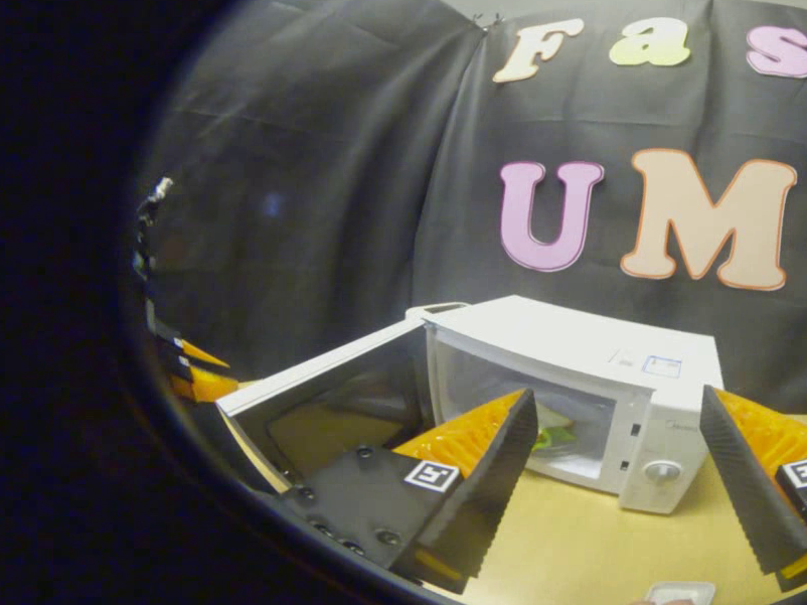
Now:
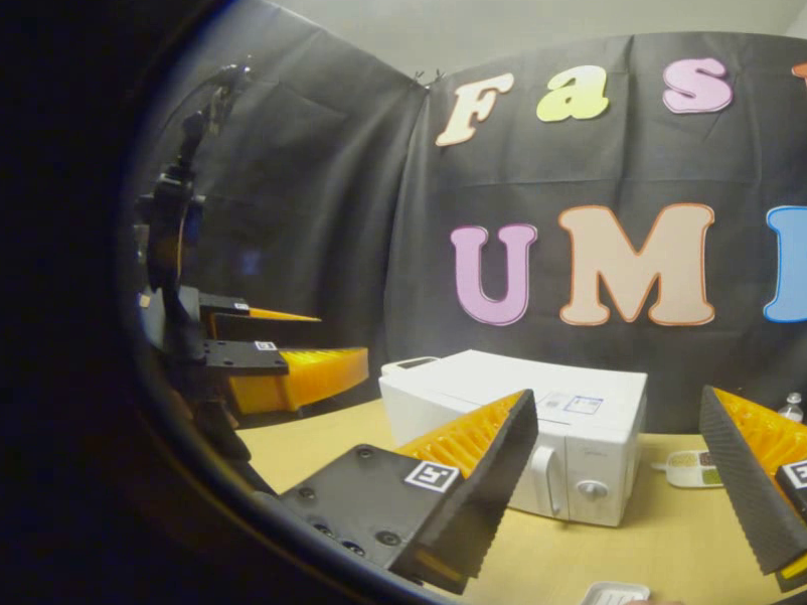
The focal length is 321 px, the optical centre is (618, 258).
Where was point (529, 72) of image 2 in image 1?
[601, 20]
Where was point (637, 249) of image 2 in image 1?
[714, 200]
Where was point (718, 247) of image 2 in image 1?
[797, 211]
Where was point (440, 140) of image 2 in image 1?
[497, 76]
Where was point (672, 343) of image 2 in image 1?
[737, 309]
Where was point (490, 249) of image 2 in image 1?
[546, 186]
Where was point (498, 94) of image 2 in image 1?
[566, 36]
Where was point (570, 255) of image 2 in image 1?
[639, 199]
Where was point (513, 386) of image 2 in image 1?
[573, 338]
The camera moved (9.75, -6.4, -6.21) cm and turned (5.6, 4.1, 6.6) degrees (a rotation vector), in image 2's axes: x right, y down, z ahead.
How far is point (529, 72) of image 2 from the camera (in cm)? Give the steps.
Same point in image 1: (601, 20)
Lens distortion: too large to triangulate
Depth ≈ 84.5 cm
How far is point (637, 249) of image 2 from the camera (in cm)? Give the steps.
Same point in image 1: (714, 200)
Lens distortion: too large to triangulate
Depth ≈ 73.3 cm
